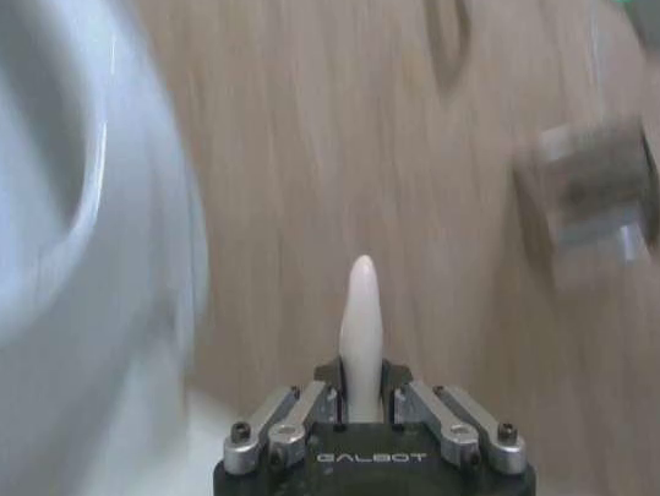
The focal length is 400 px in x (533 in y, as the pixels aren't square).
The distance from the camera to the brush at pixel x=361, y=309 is 0.189 m.
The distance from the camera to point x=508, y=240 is 0.569 m.
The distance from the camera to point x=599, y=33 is 0.531 m.
